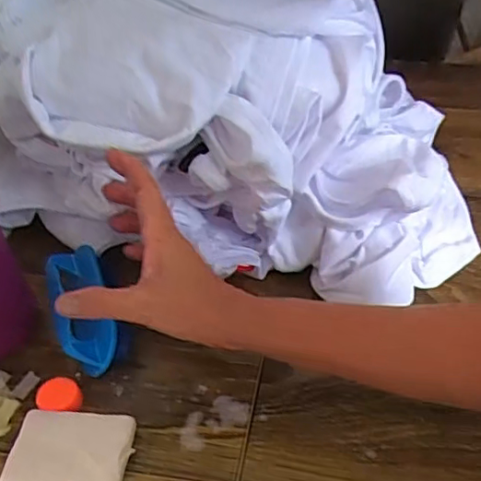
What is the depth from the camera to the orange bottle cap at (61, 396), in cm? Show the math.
Edges: (35, 395), (83, 395)
Actual size across the line of sight ≈ 3.6 cm
Size in the image = 83 − 35 = 48 px
Focal length ≈ 570 px
Distance from the camera = focal length × actual size ÷ size in the image = 570 × 3.6 ÷ 48 = 42.8 cm
